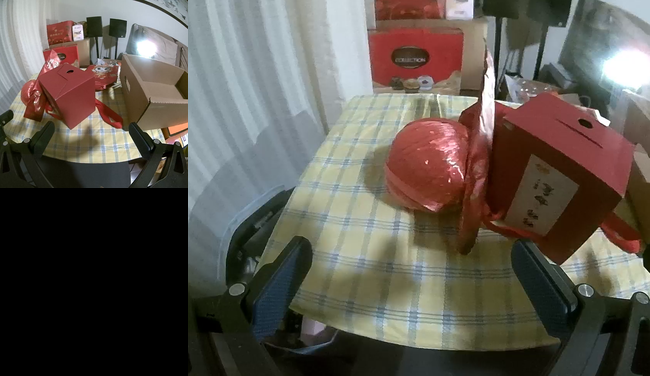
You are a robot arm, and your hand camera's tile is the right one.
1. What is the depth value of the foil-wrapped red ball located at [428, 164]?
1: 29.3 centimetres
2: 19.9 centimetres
2: 19.9 centimetres
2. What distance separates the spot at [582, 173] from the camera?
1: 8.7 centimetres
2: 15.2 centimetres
2: 15.2 centimetres
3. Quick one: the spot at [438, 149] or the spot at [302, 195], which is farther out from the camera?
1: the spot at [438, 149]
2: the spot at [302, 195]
2: the spot at [302, 195]
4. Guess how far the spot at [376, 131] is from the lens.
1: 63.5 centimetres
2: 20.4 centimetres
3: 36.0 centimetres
3: 36.0 centimetres
